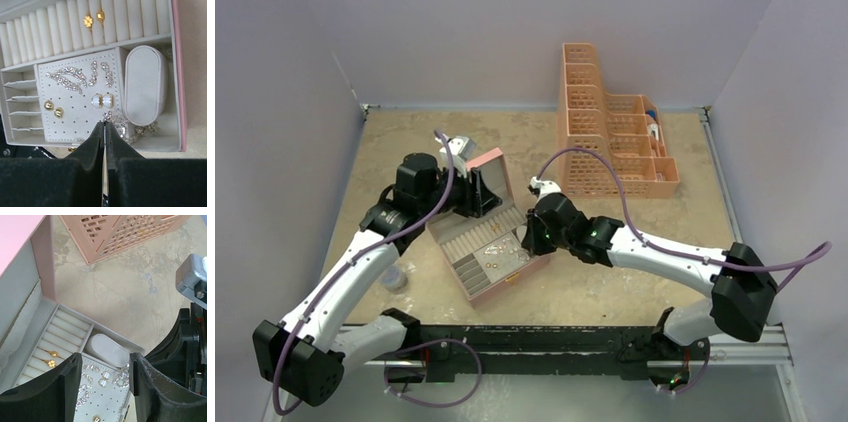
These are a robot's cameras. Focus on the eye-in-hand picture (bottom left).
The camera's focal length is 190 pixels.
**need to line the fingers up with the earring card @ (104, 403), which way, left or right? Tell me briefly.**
Easy: left.

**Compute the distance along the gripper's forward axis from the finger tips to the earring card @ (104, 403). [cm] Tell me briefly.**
2.8 cm along the approach axis.

